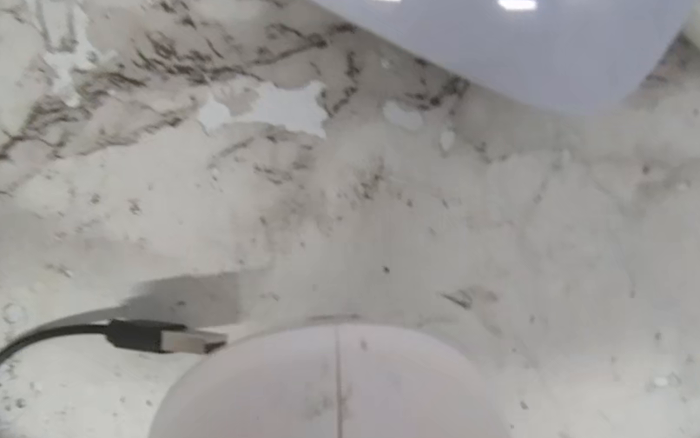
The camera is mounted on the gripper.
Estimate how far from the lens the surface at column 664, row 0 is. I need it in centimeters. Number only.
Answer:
12.8
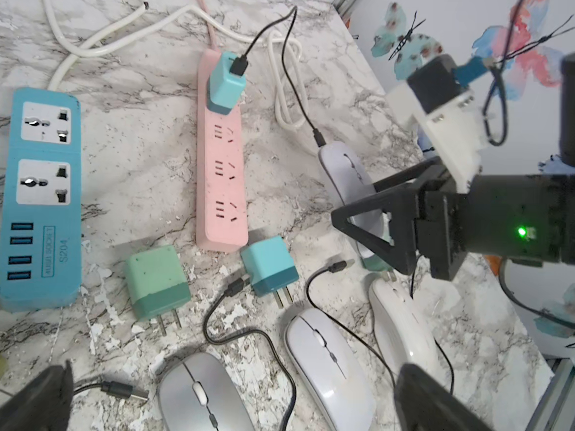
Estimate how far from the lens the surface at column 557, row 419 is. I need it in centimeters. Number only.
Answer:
52.9
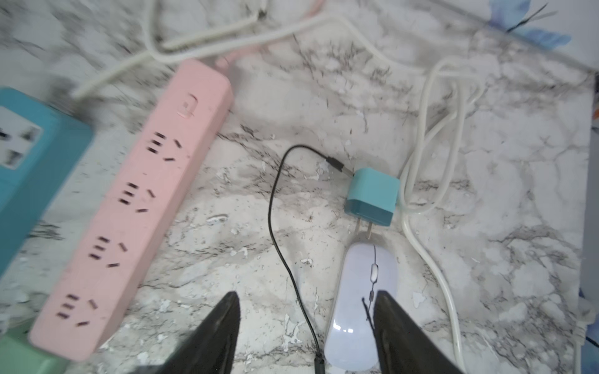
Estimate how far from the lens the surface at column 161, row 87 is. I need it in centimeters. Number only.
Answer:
19.0
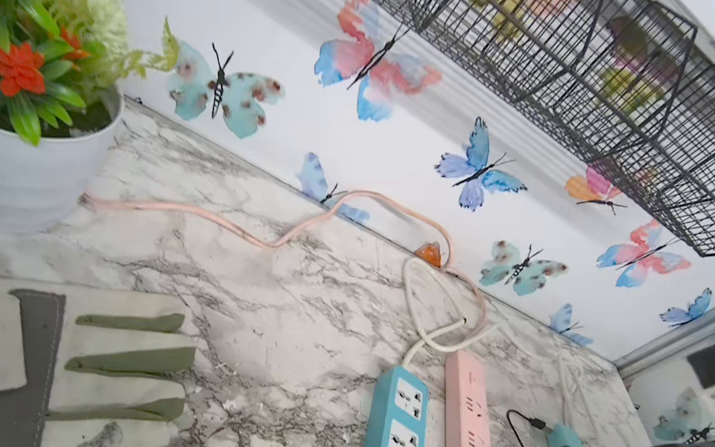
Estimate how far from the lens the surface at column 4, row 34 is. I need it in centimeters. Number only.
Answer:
23.7
